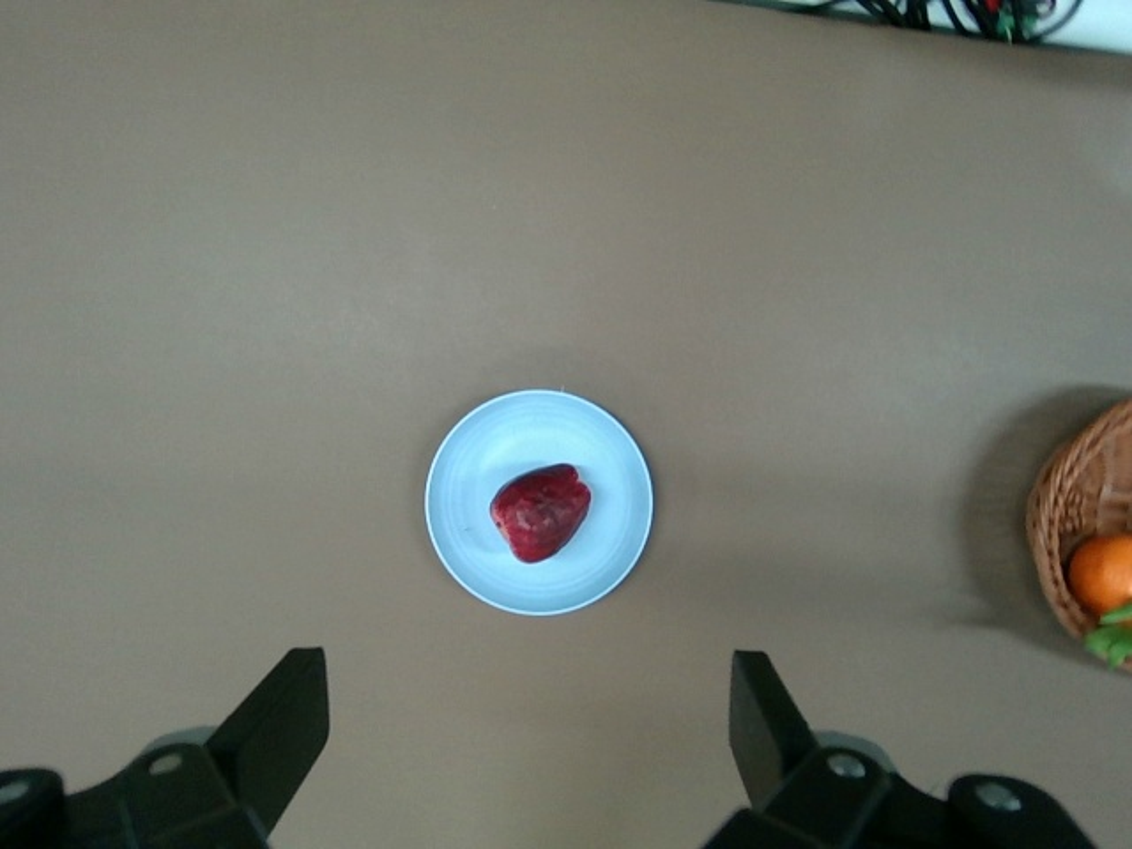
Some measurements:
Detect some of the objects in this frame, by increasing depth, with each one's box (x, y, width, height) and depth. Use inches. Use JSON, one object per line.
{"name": "red apple", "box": [490, 463, 101, 99], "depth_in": 20.9}
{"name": "brown wicker basket", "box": [1026, 400, 106, 239], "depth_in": 22.6}
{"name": "light blue plate", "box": [426, 391, 227, 225], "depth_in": 24.1}

